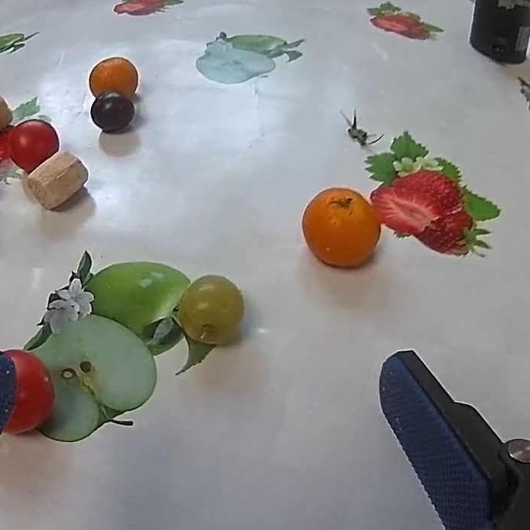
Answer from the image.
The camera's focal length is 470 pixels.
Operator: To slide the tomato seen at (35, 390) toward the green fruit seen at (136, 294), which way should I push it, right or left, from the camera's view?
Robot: right
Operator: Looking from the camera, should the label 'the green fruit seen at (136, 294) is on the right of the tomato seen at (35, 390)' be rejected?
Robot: no
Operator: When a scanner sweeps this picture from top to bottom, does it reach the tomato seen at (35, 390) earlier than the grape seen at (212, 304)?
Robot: no
